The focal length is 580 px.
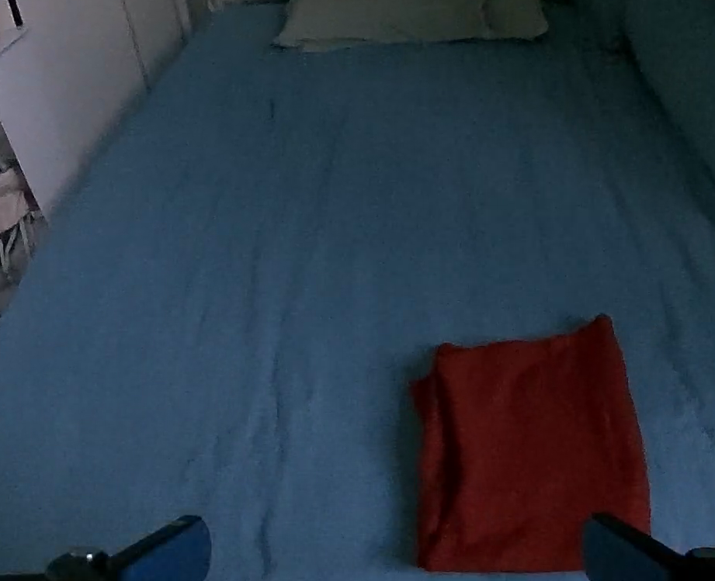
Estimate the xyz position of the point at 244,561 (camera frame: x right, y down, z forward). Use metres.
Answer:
(-0.106, 0.237, 0.473)

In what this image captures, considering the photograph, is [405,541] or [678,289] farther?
[678,289]

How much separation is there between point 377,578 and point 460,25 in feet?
4.164

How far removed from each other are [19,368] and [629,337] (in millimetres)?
777

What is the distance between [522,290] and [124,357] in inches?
19.54

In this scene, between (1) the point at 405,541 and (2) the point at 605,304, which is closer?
(1) the point at 405,541

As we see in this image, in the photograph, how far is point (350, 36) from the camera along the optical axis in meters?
1.319

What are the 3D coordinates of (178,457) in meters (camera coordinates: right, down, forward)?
(-0.189, 0.167, 0.567)

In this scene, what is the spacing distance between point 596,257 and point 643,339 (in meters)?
0.152

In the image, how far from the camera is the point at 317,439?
1.864 ft

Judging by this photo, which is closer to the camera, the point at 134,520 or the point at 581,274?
the point at 134,520

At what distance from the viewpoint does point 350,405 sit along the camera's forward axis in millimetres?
596

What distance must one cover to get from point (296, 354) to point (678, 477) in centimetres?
43.2

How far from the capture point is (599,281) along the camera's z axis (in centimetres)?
69.9

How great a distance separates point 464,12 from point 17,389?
1267 millimetres

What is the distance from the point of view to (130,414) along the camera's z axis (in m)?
0.613

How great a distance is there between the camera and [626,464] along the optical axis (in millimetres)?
480

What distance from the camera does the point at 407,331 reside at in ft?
2.175

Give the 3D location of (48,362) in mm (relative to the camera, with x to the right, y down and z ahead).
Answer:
(-408, 76, 685)

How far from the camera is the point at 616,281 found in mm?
696

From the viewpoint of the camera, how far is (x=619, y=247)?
2.454 feet
